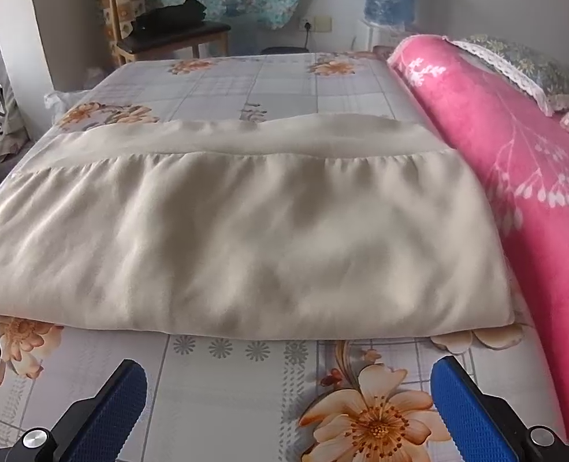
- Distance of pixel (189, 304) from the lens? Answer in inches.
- Roughly 8.2 inches.
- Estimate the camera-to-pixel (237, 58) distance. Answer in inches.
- Roughly 26.1 inches.
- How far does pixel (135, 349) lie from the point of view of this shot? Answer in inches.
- Roughly 8.5 inches.
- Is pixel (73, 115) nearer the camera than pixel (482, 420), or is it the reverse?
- Pixel (482, 420).
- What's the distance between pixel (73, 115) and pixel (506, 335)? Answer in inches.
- Roughly 25.4 inches.
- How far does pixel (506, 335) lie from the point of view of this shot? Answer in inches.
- Roughly 7.7 inches.
